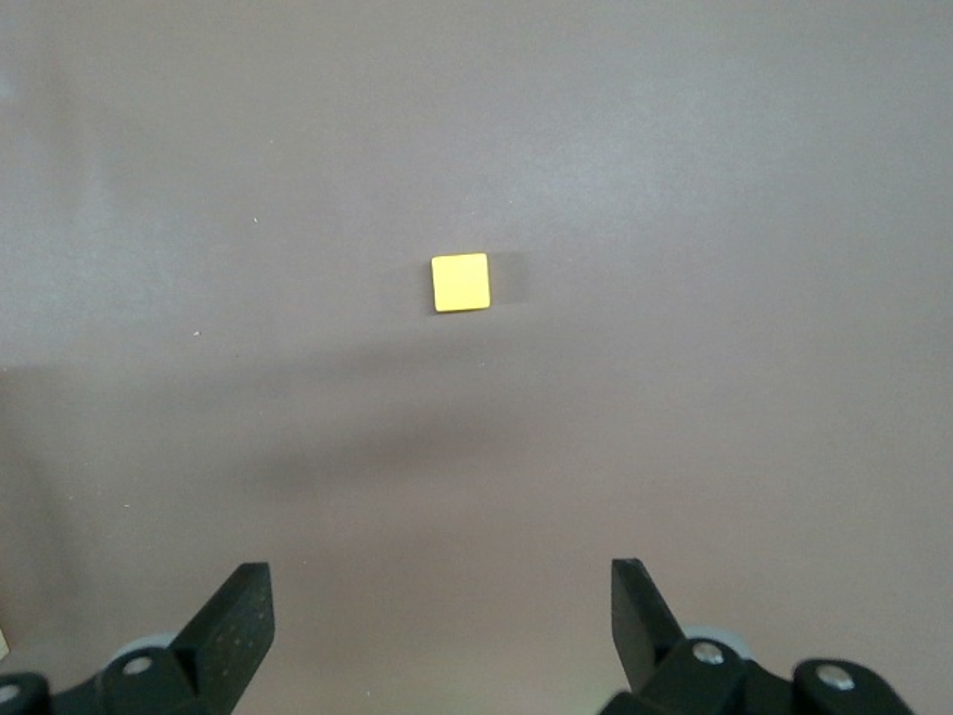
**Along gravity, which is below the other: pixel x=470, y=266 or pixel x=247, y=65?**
It's pixel x=247, y=65.

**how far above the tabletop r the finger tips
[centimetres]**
The drop is 43.3 cm.

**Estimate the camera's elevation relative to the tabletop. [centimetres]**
The camera is at 58.3 cm.

